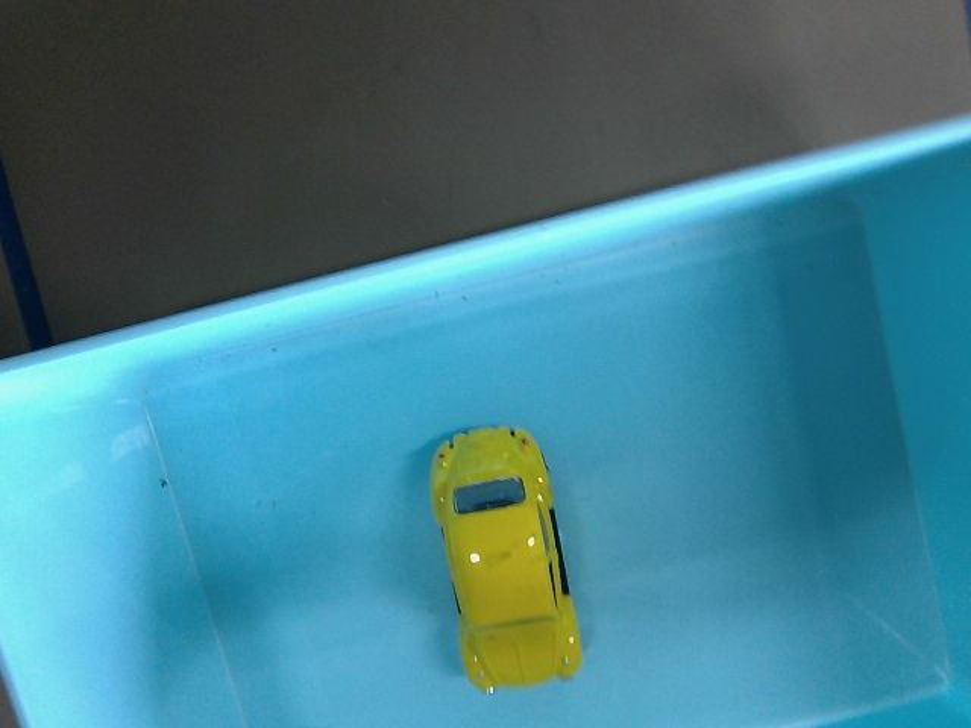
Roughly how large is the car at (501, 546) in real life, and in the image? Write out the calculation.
Actual size: about 10.0 cm
Endpoints: (479, 429), (528, 685)
Apparent size = sqrt((528 - 479)^2 + (685 - 429)^2) = 261 px
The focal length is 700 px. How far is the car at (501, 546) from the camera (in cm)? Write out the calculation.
Depth = focal length * actual size / apparent size = 700 * 10.0 / 261 = 26.8 cm
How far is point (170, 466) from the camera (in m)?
0.290
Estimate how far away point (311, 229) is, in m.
0.281
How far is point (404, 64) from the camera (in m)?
0.274
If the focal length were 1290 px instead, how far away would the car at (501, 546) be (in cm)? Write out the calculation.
Depth = focal length * actual size / apparent size = 1290 * 10.0 / 261 = 49.4 cm
